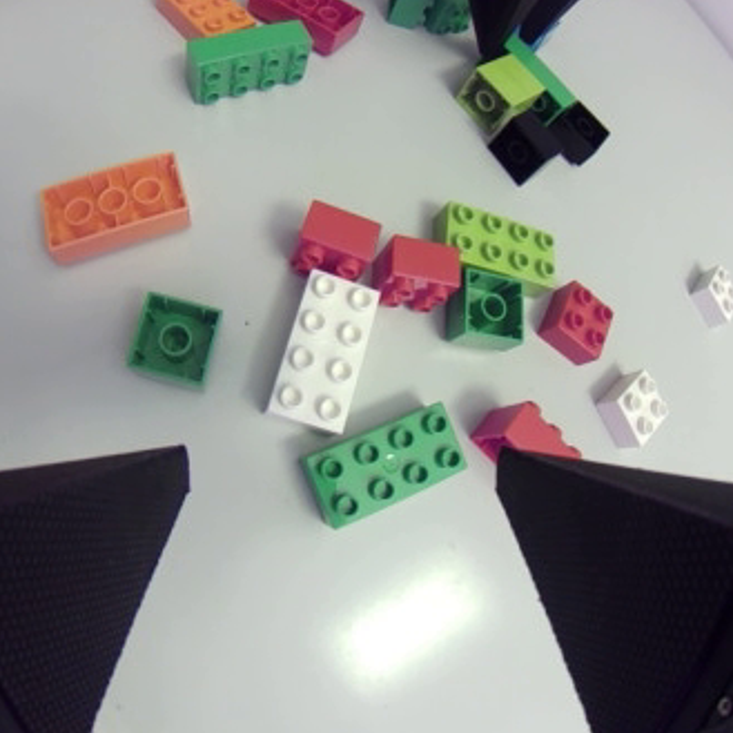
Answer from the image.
The real width of the green eight-stud brick at (382, 466) is roughly 3.1 centimeters.
The real width of the white brick at (324, 353) is roughly 3.2 centimeters.
Between the square green brick at (186, 337) and the orange six-stud brick at (114, 206), the distance is 7.0 centimeters.
